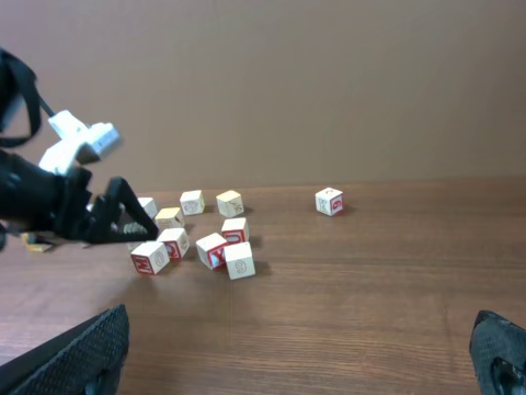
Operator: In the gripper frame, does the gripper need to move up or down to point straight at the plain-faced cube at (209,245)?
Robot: It's down in the gripper's frame.
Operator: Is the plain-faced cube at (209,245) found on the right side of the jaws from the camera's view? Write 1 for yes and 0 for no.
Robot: 0
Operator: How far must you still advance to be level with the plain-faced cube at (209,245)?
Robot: 30.0cm in the pointing direction.
